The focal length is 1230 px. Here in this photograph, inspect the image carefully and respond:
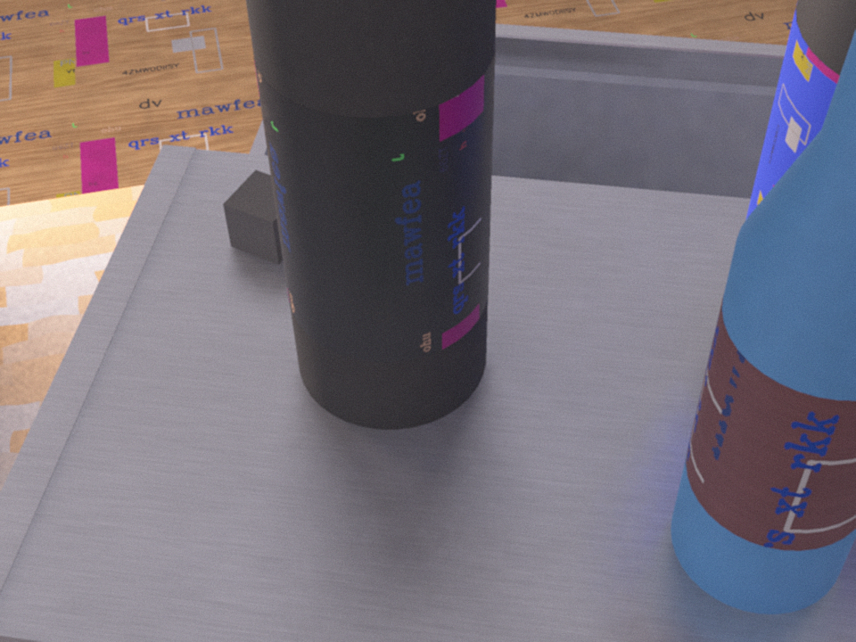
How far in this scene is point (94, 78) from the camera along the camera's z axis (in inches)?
90.20

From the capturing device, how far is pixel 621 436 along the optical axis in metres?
0.468

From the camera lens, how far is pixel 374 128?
0.364 metres

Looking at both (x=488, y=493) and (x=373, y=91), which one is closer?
(x=373, y=91)

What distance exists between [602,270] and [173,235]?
189mm

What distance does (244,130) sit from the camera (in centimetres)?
218.0

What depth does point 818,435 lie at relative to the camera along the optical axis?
0.344 meters

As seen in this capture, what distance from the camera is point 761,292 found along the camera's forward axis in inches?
12.78

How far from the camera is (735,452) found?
1.206ft

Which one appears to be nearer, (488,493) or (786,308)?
(786,308)

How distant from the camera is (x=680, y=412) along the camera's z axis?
1.559 ft

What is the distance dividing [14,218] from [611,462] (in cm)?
82.6

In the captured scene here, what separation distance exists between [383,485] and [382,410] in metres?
0.028

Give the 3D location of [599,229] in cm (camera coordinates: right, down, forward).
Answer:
(7.6, -4.0, 54.5)

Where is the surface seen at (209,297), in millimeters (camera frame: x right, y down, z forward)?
(-93, -10, 521)

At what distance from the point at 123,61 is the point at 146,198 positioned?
1.871m

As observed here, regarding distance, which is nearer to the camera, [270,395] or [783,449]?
[783,449]
